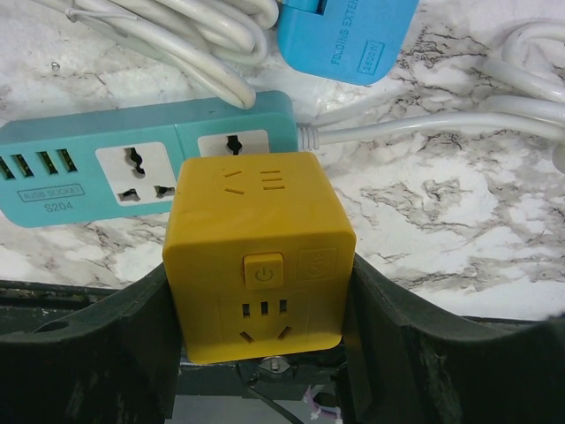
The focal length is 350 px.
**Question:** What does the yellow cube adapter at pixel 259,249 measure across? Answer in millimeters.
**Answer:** 59 mm

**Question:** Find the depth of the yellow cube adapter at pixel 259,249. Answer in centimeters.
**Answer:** 10.4 cm

